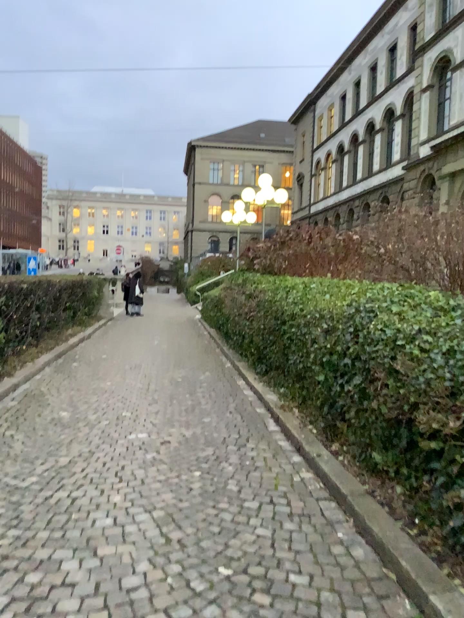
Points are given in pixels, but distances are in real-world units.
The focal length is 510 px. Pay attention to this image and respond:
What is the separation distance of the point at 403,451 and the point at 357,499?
0.41m

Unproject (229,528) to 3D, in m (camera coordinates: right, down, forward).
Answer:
(-0.01, 1.28, 2.88)

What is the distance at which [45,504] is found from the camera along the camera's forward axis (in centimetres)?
315

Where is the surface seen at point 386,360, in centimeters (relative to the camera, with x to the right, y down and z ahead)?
(107, 39, 351)

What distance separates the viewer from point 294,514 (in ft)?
10.1

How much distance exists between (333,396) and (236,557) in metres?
1.97

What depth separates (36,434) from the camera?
4586mm

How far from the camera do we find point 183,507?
3.13m

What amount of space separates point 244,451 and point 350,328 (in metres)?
1.37

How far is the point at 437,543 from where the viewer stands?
8.43 ft

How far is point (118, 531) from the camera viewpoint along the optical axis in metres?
2.83

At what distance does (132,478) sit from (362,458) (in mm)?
1606

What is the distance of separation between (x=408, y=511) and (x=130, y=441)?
236cm

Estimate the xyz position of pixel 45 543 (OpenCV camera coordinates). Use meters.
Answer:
(-0.97, 1.27, 2.69)

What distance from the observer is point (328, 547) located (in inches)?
107

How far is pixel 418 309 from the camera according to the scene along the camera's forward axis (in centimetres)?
377

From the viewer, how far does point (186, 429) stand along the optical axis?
466 cm
